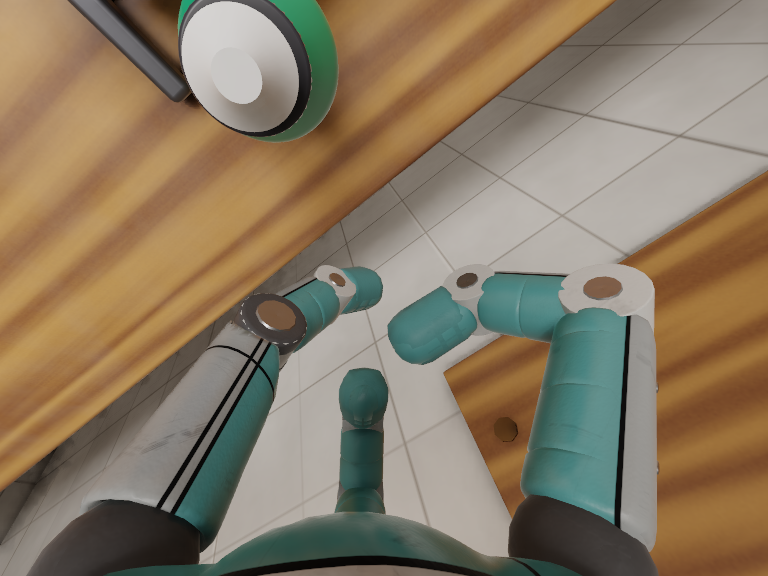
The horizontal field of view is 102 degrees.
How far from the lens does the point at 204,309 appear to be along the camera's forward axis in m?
0.358

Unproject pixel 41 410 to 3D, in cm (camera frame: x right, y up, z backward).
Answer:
(-42.7, -15.3, -38.9)

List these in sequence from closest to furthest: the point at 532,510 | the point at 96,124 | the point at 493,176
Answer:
the point at 532,510 < the point at 96,124 < the point at 493,176

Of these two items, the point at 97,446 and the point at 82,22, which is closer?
the point at 82,22

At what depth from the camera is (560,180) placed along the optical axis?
1.892 ft

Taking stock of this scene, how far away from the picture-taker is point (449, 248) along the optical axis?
0.643 metres

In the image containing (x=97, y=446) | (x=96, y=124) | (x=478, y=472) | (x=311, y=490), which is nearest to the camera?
(x=96, y=124)

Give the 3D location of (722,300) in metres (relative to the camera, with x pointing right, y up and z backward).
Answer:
(0.345, -0.013, -0.318)

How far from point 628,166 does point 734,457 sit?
0.437 metres

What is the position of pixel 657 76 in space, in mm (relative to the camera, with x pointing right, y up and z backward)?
(517, 400, -590)

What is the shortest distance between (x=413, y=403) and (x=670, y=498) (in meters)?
0.293

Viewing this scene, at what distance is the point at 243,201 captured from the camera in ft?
0.976

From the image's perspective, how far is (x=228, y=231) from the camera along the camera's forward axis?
0.311 metres

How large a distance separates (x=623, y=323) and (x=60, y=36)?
1.141 ft

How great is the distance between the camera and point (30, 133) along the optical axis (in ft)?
0.765

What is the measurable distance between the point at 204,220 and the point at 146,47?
13.3 centimetres

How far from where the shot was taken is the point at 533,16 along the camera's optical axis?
10.38 inches

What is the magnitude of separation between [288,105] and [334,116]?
219 millimetres

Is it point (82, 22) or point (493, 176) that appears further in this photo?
point (493, 176)

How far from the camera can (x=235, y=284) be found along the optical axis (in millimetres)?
348

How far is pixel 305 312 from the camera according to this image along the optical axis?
9.0 cm

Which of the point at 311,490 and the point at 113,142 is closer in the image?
the point at 113,142

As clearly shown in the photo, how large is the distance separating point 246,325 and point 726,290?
45.8 cm
